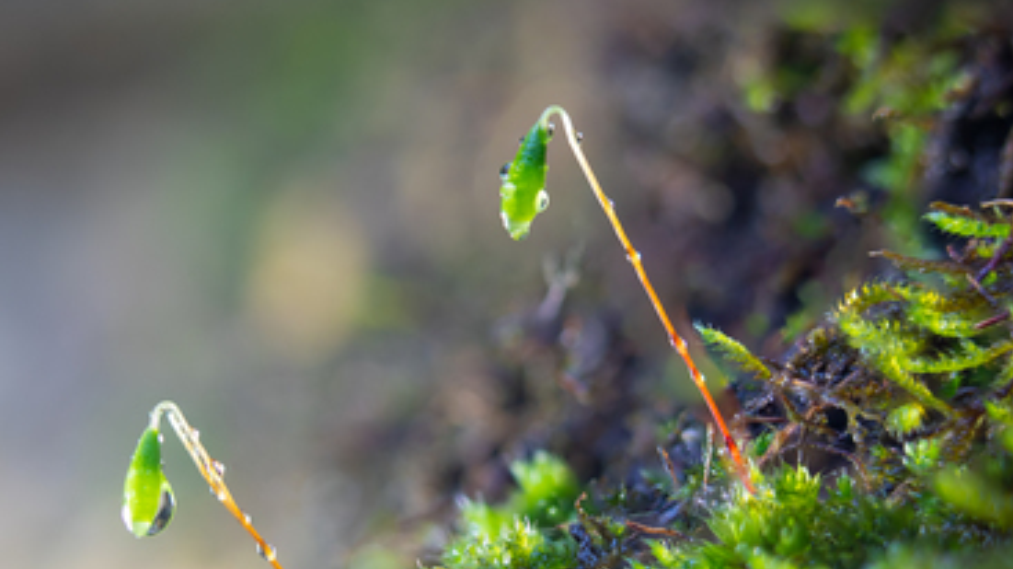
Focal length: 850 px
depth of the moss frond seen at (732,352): 2.3 centimeters
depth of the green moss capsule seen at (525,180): 2.1 centimeters
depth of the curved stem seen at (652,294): 2.2 centimeters
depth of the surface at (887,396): 2.2 centimeters
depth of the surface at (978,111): 3.2 centimeters
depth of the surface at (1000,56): 3.1 centimeters
